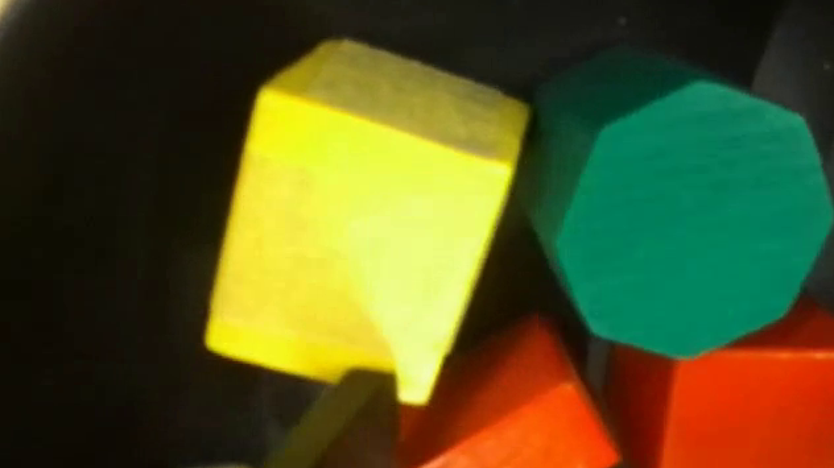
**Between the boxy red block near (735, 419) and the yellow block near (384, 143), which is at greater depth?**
The boxy red block.

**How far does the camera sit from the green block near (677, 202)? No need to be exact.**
~13 centimeters.

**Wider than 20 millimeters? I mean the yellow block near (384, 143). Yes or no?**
Yes.

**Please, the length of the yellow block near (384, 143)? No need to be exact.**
~5 centimeters.

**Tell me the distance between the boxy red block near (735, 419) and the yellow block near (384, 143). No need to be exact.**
~7 centimeters.

